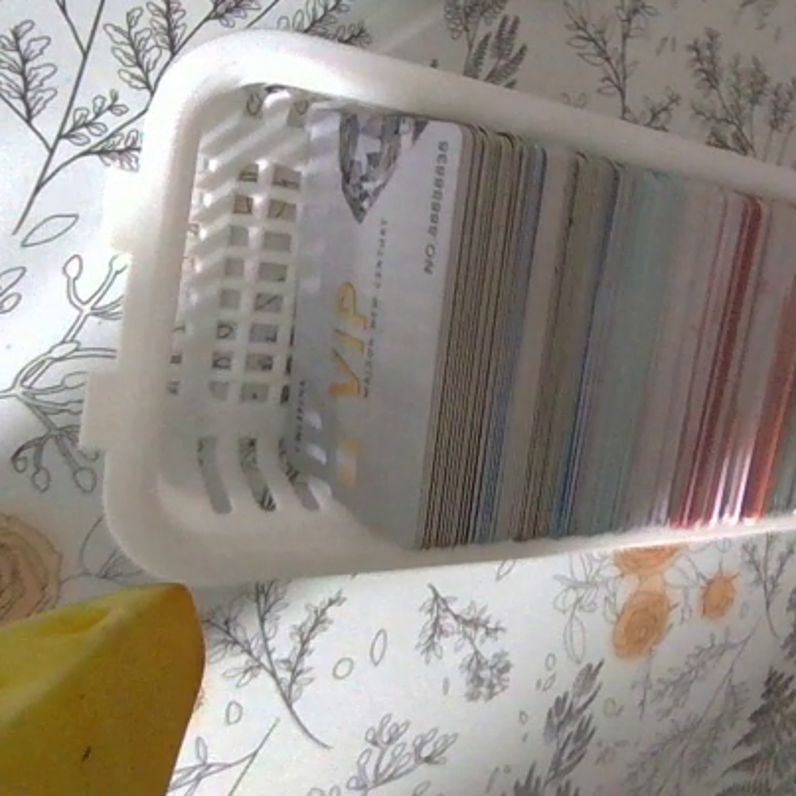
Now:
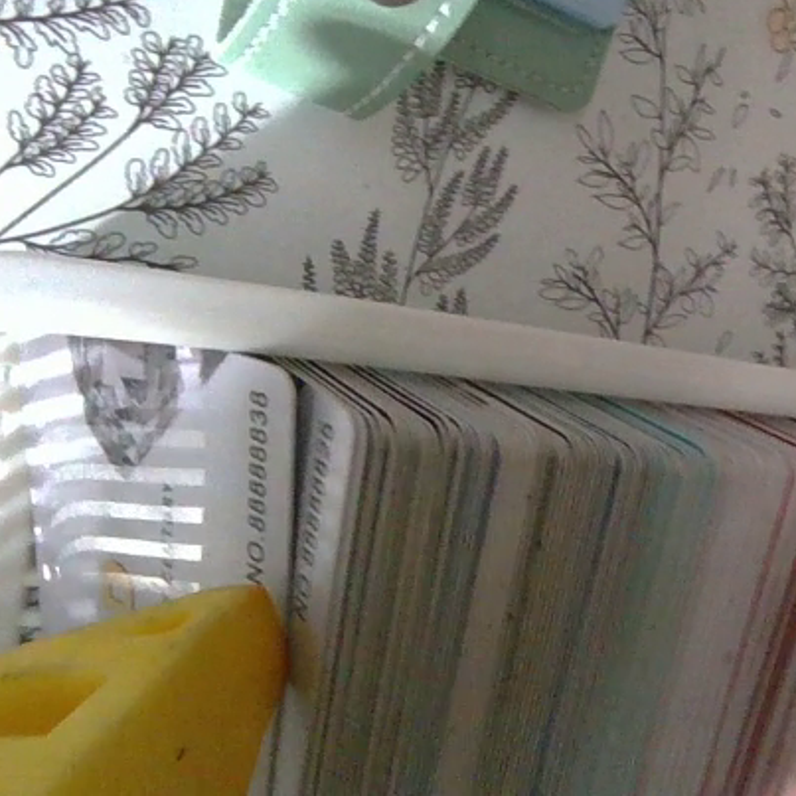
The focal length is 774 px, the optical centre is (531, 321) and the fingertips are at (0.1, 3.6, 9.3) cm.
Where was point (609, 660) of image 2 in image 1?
[618, 313]
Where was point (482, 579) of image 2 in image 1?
[539, 240]
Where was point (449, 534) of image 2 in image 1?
[520, 205]
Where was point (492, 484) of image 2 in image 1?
[543, 177]
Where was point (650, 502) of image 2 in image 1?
[638, 204]
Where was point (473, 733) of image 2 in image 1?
[538, 346]
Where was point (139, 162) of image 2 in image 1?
[285, 19]
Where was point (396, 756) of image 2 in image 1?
[493, 351]
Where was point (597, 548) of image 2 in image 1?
[607, 231]
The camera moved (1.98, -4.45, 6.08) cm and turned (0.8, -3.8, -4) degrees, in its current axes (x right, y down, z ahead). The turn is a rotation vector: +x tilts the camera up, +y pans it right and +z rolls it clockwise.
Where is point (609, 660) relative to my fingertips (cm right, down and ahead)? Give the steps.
Same point in image 1: (618, 313)
Lens distortion: small
With the camera's turn undone = (618, 313) rotated by (-0.8, 3.8, 4) degrees = (670, 332)
Shift in y = 332 − 660 = -328 px
Pixels from centre = 332 − 321 = 11 px
Depth = (focal length × move down − pixels from centre × move ahead) / shift = (774 × (-4.45) − 11 × 6.08) / (-328) = (-3444.3 − 66.88) / (-328) = -3511.18 / (-328) = 10.7 cm
Right of the camera = (x − centre x) × depth / focal length = (609 − 531) × 10.7 / 774 = 1.1 cm
Down from the camera = (y − centre y) × depth / focal length = (660 − 321) × 10.7 / 774 = 4.7 cm
From the fingertips = (right, down, depth) − fingertips = (1.1, 4.7, 10.7) − (0.1, 3.6, 9.3) = (1.0, 1.1, 1.4) cm
Between the fingers? maybe
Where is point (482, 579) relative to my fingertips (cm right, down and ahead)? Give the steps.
Same point in image 1: (539, 240)
Lens distortion: small
With the camera's turn undone = (539, 240) rotated by (-0.8, 3.8, 4) degrees = (596, 253)
Shift in y = 253 − 579 = -326 px
Pixels from centre = 253 − 321 = -68 px
Depth = (focal length × move down − pixels from centre × move ahead) / shift = (774 × (-4.45) − (-68) × 6.08) / (-326) = (-3444.3 − (-413.44)) / (-326) = -3030.86 / (-326) = 9.3 cm
Right of the camera = (x − centre x) × depth / focal length = (482 − 531) × 9.3 / 774 = -0.6 cm
Down from the camera = (y − centre y) × depth / focal length = (579 − 321) × 9.3 / 774 = 3.1 cm
From the fingertips = (right, down, depth) − fingertips = (-0.6, 3.1, 9.3) − (0.1, 3.6, 9.3) = (-0.7, -0.5, 0.0) cm
Between the fingers? yes
